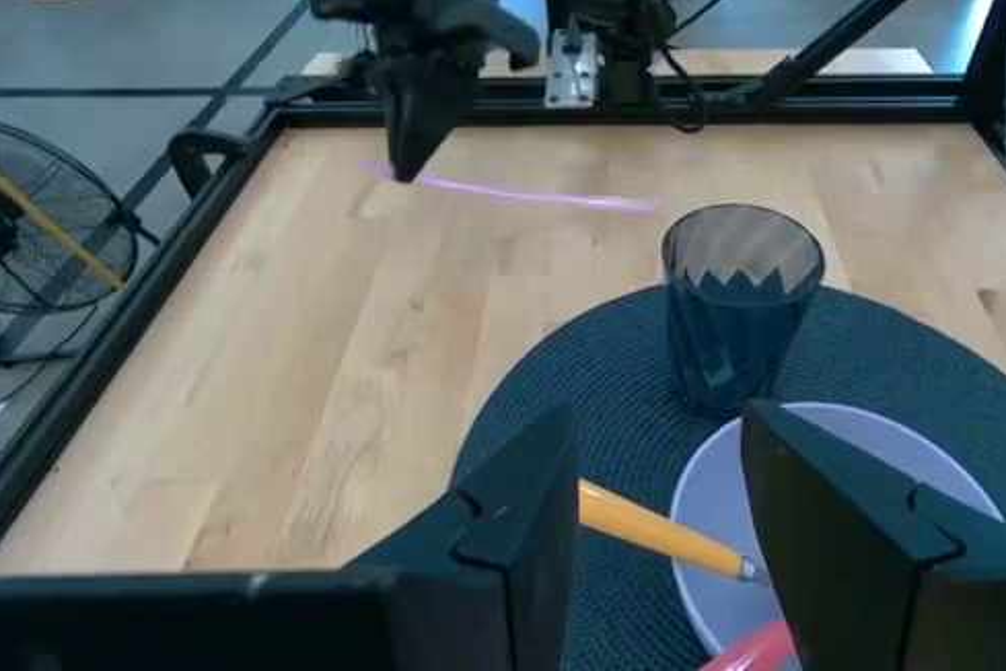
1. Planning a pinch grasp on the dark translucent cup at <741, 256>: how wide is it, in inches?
Maybe 3 in.
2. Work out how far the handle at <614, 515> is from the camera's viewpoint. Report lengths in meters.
Close to 0.25 m.
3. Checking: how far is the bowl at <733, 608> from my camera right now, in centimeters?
About 30 cm.
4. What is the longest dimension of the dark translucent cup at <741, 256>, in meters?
Maybe 0.12 m.
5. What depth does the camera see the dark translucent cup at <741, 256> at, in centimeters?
41 cm, roughly.
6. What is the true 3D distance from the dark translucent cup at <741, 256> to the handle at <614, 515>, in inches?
About 8 in apart.
